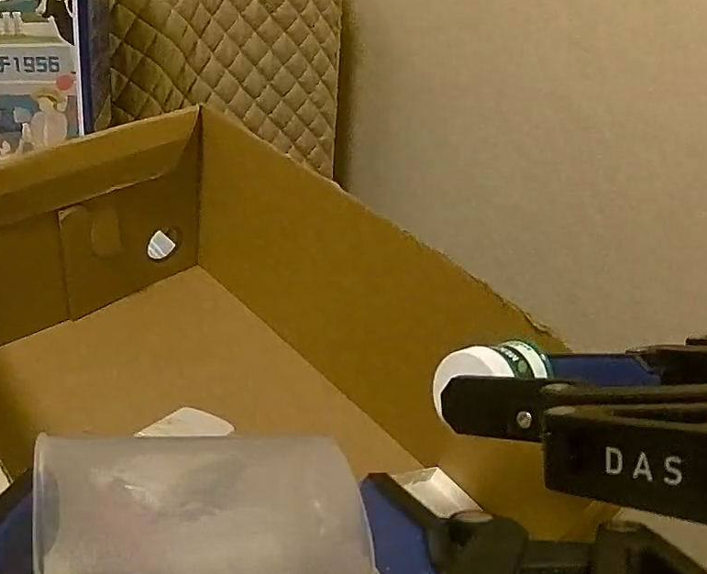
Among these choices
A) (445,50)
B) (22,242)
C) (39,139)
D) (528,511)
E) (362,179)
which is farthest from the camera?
(362,179)

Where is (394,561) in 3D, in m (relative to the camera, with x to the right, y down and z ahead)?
(0.010, 0.052, 0.125)

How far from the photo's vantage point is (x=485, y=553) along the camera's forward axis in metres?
0.09

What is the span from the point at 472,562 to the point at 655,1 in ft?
2.34

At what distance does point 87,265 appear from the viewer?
418mm

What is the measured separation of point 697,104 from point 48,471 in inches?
28.18

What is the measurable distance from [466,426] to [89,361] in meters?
0.28

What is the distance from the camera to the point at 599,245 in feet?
2.60

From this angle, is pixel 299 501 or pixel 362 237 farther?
pixel 362 237

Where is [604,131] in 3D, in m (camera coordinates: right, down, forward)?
(0.294, -0.176, 0.737)

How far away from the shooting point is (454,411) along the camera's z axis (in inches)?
8.49

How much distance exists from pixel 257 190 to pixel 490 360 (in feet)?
0.76

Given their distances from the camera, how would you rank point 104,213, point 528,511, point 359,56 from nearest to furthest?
1. point 528,511
2. point 104,213
3. point 359,56

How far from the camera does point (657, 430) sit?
0.13m

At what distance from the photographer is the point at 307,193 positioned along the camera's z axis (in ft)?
1.25

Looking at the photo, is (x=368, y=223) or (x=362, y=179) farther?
(x=362, y=179)

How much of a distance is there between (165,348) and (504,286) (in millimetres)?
591

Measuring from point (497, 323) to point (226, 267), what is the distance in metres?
0.23

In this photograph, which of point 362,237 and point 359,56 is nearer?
point 362,237

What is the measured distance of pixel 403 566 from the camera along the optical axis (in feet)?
0.40

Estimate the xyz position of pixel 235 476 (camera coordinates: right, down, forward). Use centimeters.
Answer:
(-2.5, 4.1, 14.2)

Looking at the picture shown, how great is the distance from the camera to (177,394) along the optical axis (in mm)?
402

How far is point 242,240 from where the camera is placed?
44.7 cm
